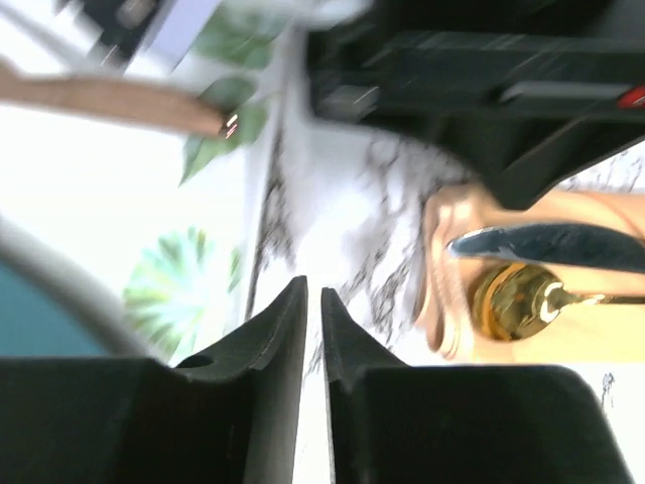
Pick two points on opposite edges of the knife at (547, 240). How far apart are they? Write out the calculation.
Actual span ≈ 1.9 cm
Endpoints: (545, 263), (549, 223)
Span in pixels = √((549 − 545)² + (263 − 223)²) = 40 px
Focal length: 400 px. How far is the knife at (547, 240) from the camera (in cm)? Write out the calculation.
Distance = focal length × actual span / span in pixels = 400 × 1.9 / 40 = 19.0 cm
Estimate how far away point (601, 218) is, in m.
0.179
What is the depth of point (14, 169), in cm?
17.9
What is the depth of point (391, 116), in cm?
10.9
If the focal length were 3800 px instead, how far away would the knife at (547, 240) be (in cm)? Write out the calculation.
Distance = focal length × actual span / span in pixels = 3800 × 1.9 / 40 = 180.5 cm
